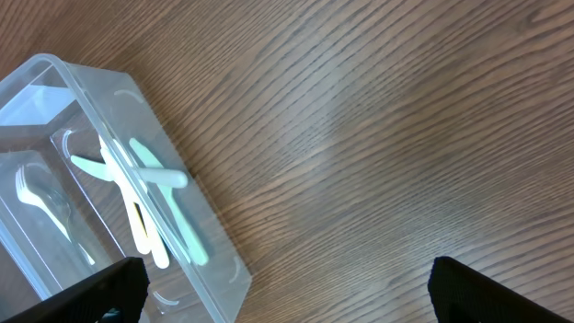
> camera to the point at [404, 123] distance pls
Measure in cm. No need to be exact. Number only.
29
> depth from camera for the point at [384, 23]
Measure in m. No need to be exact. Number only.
0.27
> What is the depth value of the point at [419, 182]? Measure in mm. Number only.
298
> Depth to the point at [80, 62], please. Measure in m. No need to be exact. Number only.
0.36
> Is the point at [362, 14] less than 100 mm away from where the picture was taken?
No
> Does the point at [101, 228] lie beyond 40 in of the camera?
No
